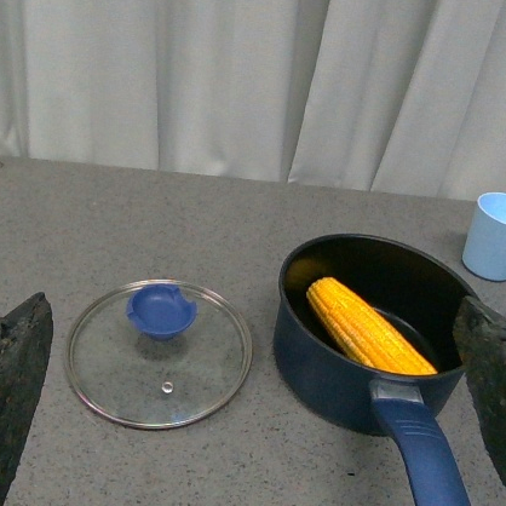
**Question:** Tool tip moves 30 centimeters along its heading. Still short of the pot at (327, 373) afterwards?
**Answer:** No

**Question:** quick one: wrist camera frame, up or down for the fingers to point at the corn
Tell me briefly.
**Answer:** Down, in the camera frame.

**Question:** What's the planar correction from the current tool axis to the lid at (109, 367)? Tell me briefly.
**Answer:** 9.4 centimeters left and 25.5 centimeters down, then it's aligned.

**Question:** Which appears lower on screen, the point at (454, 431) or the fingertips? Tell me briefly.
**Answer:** In the picture, the point at (454, 431) appears lower than the fingertips.

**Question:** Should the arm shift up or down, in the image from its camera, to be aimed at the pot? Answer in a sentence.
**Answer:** Nudge it down.

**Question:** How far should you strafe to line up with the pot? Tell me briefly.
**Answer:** About 8.3 centimeters right.

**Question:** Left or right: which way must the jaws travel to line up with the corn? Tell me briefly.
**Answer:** Right, that's it.

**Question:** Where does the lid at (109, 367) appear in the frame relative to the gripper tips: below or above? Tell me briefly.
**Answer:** In the frame, the lid at (109, 367) is below the gripper tips.

